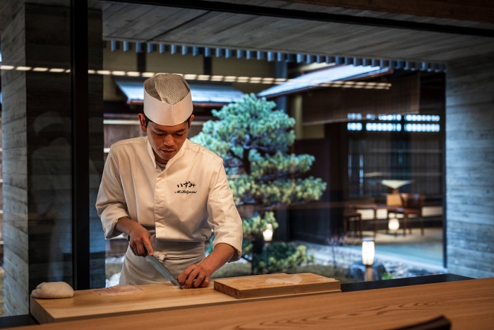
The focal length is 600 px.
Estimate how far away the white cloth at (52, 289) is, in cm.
150.6
